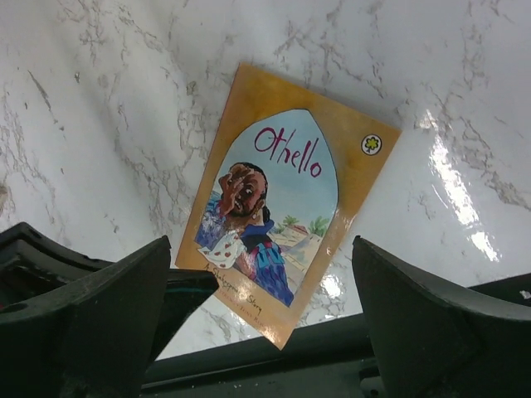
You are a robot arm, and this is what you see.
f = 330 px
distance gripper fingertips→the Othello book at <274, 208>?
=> 0.110 m
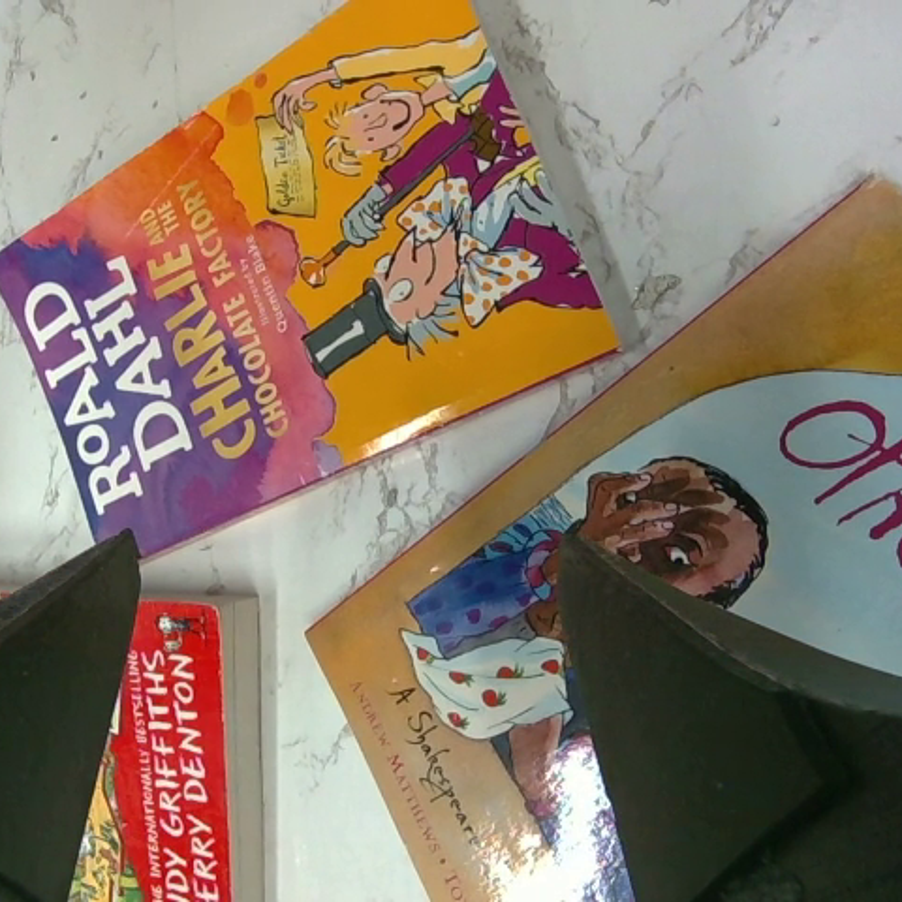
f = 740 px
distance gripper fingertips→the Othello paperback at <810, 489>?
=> 0.110 m
